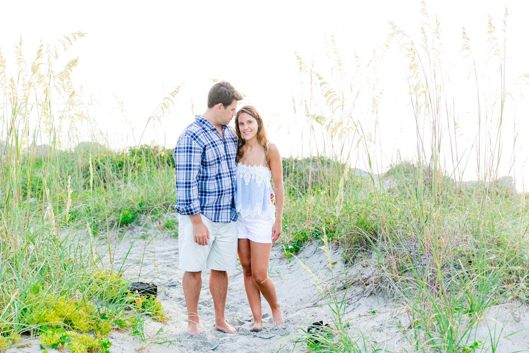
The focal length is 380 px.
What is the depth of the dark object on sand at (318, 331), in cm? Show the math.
Endpoints: (307, 333), (332, 333)
Real span ~ 18.5 cm
Span in pixels = 332 - 307 = 25 px
Depth = focal length * real span / span in pixels = 380 * 18.5 / 25 = 281.2 cm
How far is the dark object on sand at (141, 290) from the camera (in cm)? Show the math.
Endpoints: (129, 287), (157, 290)
Real span ~ 26.5 cm
Span in pixels = sqrt((157 - 129)**2 + (290 - 287)**2) = 28 px
Depth = focal length * real span / span in pixels = 380 * 26.5 / 28 = 359.6 cm
